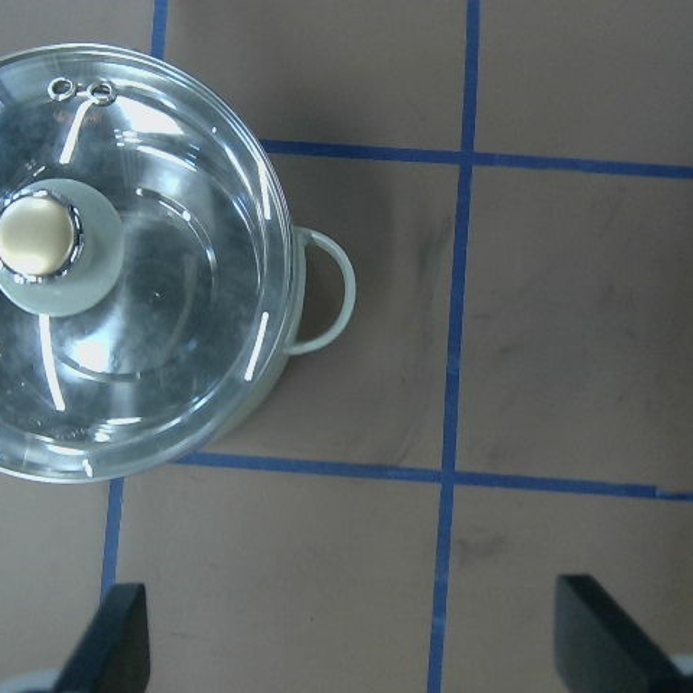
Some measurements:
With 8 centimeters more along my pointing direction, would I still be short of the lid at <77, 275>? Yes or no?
Yes
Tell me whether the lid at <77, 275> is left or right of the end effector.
For the lid at <77, 275>, it's left.
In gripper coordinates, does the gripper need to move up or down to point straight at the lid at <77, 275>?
Move the gripper up.
